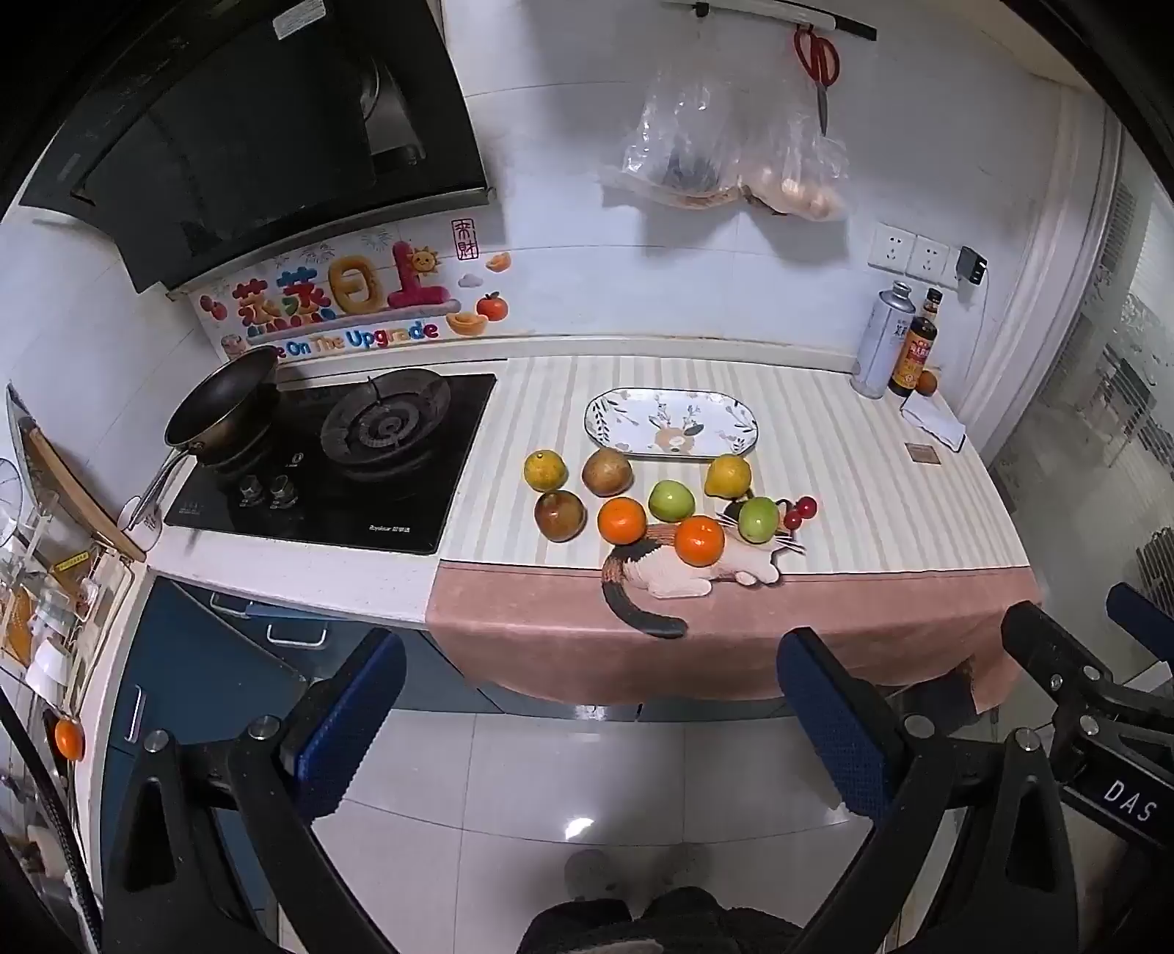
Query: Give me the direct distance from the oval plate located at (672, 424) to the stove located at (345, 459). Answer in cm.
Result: That's roughly 53.9 cm.
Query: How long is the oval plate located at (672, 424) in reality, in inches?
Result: About 11.0 in.
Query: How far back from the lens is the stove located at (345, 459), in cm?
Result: Depth: 65.6 cm.
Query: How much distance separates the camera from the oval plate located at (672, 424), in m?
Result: Estimated at 0.719 m.
